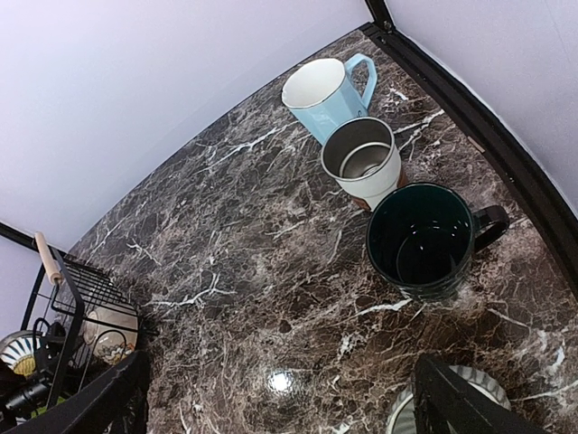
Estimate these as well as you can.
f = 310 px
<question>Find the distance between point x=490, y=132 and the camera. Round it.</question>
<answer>Roughly 32 cm.</answer>
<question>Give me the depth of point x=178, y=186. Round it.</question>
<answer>Roughly 60 cm.</answer>
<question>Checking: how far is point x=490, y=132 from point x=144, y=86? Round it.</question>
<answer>Roughly 62 cm.</answer>
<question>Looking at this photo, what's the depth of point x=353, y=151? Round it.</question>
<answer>Roughly 34 cm.</answer>
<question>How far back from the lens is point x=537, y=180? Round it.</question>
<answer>Roughly 27 cm.</answer>
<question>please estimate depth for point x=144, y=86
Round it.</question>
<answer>Roughly 56 cm.</answer>
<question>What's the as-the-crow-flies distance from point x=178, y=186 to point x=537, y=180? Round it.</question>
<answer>Roughly 60 cm.</answer>
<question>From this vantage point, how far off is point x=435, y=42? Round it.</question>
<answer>Roughly 39 cm.</answer>
